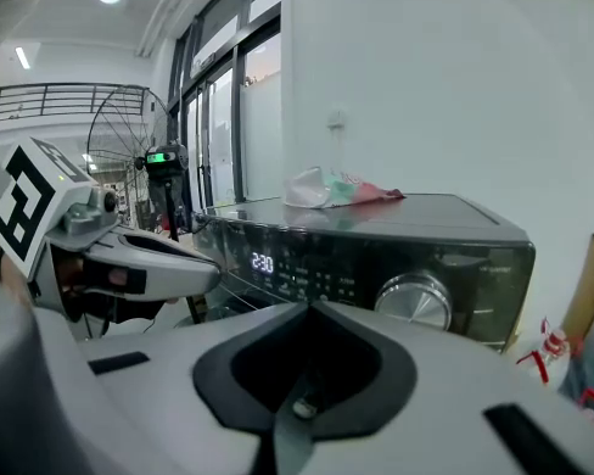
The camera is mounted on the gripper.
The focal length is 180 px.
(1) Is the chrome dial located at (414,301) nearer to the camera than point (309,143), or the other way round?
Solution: The chrome dial located at (414,301).
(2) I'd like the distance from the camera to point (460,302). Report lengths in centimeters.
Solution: 11.5 cm.
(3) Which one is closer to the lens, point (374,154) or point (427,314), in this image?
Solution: Point (427,314).
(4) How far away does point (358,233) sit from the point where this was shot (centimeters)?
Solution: 16.0 cm.
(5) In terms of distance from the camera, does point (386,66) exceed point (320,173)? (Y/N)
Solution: Y.
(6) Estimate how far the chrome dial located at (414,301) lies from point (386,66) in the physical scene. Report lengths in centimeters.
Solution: 124.9 cm.
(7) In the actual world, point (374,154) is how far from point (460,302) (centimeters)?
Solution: 102.2 cm.
